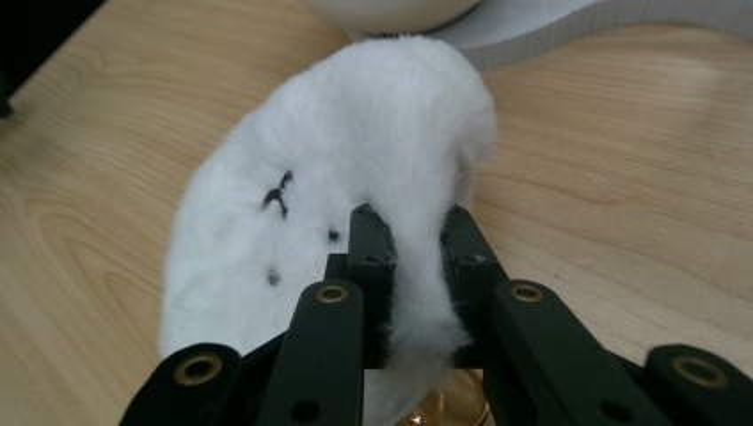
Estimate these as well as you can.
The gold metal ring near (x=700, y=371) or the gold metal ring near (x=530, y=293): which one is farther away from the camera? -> the gold metal ring near (x=530, y=293)
